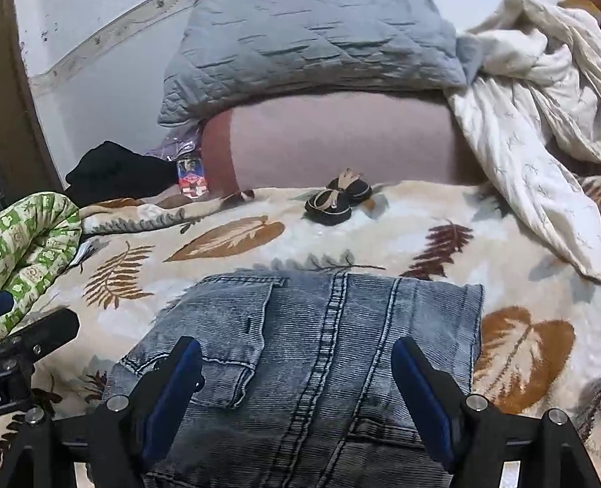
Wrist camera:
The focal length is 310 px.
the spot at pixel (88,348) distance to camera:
11 inches
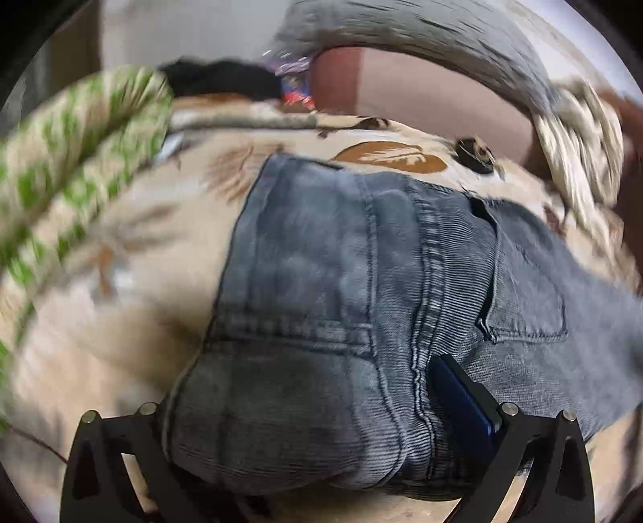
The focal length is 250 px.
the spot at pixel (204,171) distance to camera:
8 inches
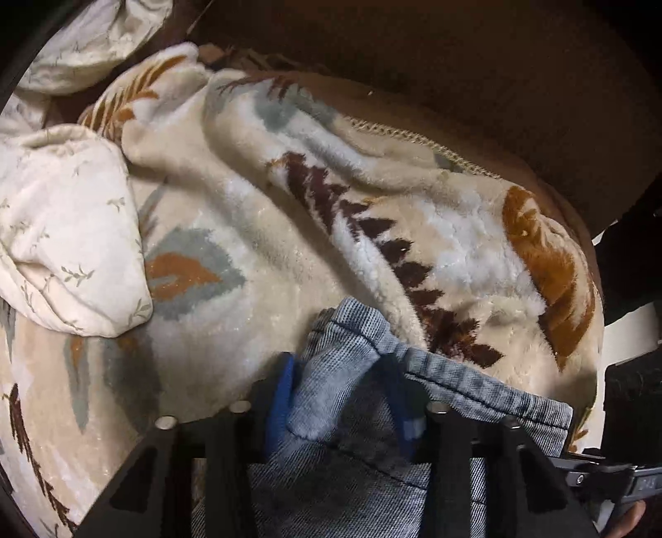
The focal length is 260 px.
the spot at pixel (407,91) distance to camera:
7 inches
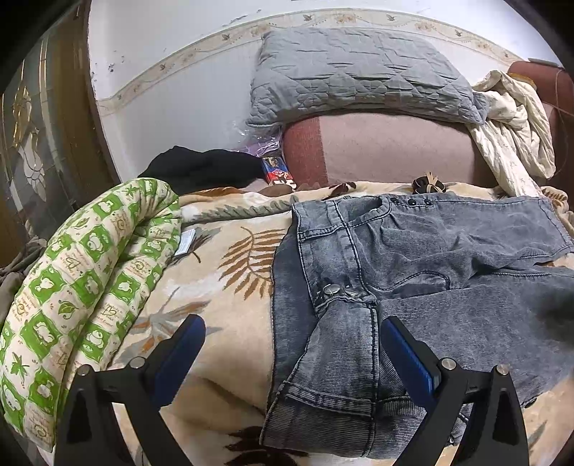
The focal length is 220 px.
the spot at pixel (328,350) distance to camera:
5 inches
